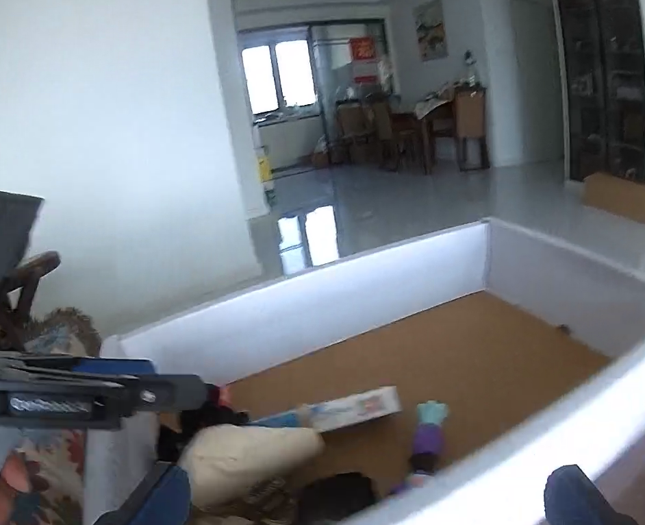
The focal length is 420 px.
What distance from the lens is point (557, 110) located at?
406.8 centimetres

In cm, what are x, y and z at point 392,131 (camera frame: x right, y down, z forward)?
(71.3, -141.8, 432.6)

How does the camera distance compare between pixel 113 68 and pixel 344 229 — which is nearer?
pixel 113 68

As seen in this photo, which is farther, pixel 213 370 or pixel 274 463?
pixel 213 370

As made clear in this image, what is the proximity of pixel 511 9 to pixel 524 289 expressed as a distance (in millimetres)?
4567

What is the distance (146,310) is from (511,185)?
9.751ft

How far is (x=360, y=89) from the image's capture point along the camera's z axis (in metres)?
5.38

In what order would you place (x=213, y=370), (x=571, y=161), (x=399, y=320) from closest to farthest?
(x=213, y=370)
(x=399, y=320)
(x=571, y=161)

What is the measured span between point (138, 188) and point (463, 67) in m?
3.74

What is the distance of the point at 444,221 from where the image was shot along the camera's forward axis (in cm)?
262.7

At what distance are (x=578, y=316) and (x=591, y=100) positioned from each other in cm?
320.8

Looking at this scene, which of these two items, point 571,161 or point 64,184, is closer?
point 64,184

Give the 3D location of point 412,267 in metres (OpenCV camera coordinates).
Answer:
(0.110, 0.005, 0.508)

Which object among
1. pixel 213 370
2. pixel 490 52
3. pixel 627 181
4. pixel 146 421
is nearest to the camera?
pixel 146 421

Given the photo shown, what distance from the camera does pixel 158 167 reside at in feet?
6.02

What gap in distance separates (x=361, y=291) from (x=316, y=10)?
5.48 meters

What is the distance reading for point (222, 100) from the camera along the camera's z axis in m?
1.87

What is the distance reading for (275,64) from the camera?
495.6 centimetres

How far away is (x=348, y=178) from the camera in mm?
4373

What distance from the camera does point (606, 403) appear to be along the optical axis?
20.3cm

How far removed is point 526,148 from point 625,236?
2.40m

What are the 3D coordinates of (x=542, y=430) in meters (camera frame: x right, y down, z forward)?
(0.116, 0.085, 0.186)

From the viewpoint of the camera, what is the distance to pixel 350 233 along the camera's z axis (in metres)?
2.67
